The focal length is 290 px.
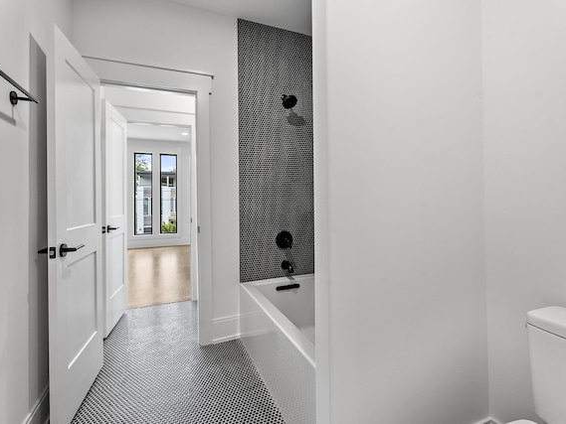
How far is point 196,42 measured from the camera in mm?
2344

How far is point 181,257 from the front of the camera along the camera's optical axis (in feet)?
19.8

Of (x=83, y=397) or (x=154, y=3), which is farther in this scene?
(x=154, y=3)

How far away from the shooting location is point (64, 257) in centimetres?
146

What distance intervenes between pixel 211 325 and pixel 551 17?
2624 millimetres

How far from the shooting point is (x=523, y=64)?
1.13 meters

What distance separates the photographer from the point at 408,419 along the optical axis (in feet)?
3.77

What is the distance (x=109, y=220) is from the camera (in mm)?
2549

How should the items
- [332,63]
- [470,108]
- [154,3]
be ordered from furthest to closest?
[154,3] > [470,108] > [332,63]

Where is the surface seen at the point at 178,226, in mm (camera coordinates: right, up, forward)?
(-2750, -393, 7719)

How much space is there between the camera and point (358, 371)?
1068mm

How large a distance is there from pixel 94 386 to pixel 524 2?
2.94m

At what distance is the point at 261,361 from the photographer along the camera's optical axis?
1903 millimetres

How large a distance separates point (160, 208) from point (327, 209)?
289 inches

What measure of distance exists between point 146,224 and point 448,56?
25.0ft

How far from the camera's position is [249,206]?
8.24 feet

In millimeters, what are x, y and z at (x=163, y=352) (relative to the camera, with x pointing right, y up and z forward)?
(-914, -1076, 2247)

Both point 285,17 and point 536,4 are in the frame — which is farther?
point 285,17

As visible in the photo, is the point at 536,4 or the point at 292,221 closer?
the point at 536,4

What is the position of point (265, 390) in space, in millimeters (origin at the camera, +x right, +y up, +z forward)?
(-107, -1080, 1754)

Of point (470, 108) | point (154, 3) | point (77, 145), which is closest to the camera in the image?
point (470, 108)

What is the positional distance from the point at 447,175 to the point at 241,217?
5.47ft

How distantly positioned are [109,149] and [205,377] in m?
1.98
